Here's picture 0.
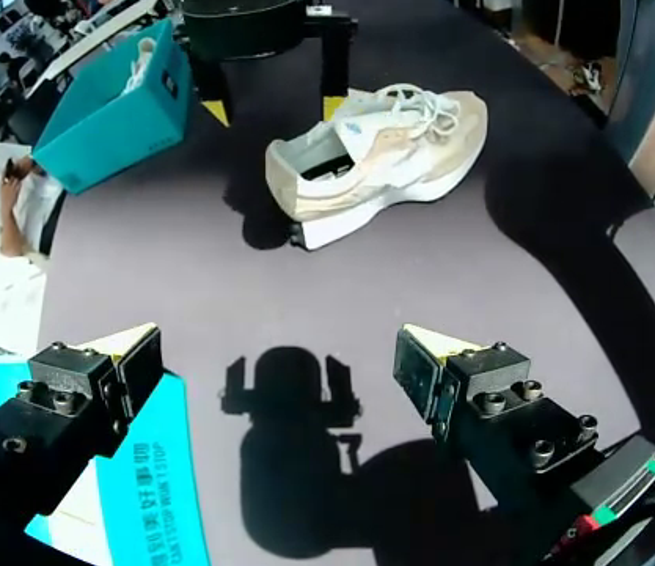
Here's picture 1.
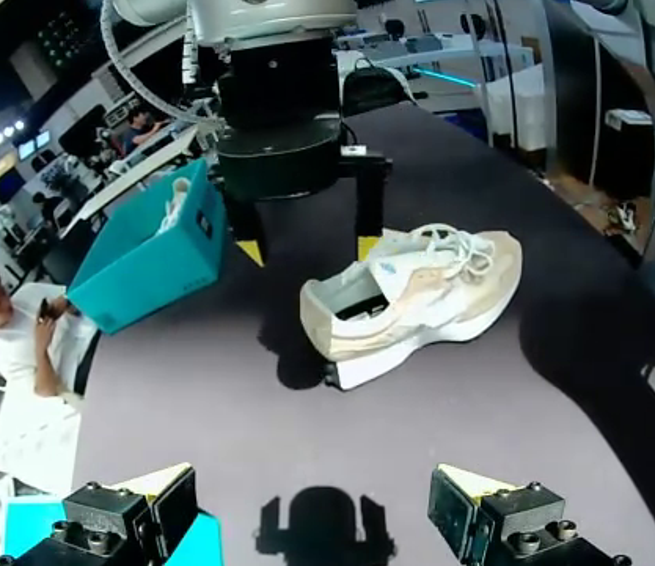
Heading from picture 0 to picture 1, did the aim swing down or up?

up

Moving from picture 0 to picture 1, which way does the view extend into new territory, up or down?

up

